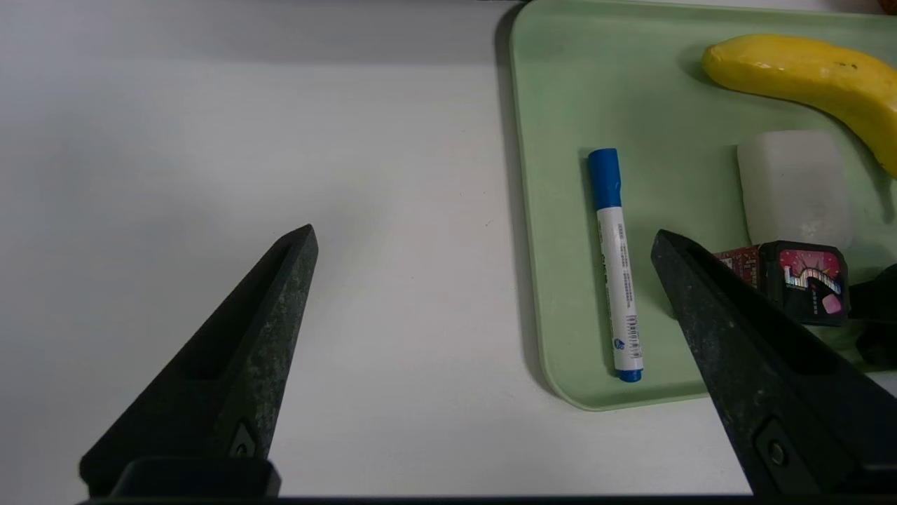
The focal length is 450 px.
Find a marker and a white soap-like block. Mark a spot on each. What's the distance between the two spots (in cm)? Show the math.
Marker: pixel (603, 158), depth ≈ 28.4 cm
White soap-like block: pixel (789, 160), depth ≈ 29.4 cm
Difference across the image ≈ 12.7 cm
Depth difference = 29.4 − 28.4 = 1.0 cm
Total distance = √(difference across the image² + depth difference²) = √(12.7² + 1.0²) = 12.7 cm
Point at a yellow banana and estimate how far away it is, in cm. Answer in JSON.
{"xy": [804, 71], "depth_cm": 30.1}
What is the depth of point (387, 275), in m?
0.27
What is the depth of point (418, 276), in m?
0.27
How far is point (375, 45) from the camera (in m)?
0.29
